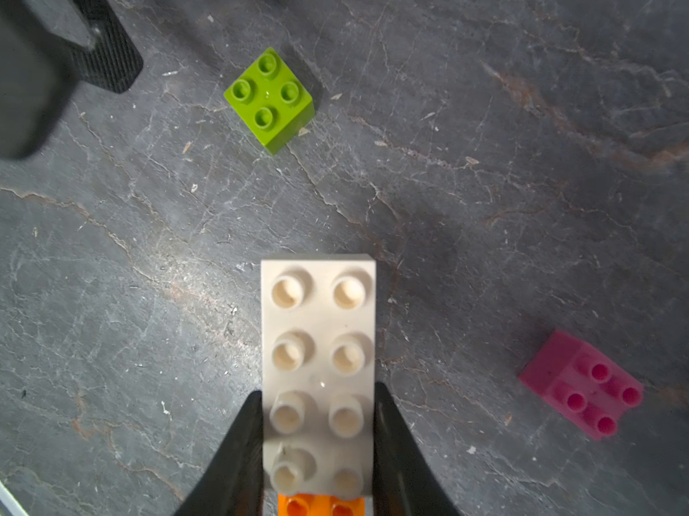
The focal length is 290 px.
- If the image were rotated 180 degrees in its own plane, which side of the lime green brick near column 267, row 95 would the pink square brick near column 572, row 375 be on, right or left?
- left
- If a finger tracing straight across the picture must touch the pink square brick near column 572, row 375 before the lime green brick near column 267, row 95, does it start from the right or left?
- right
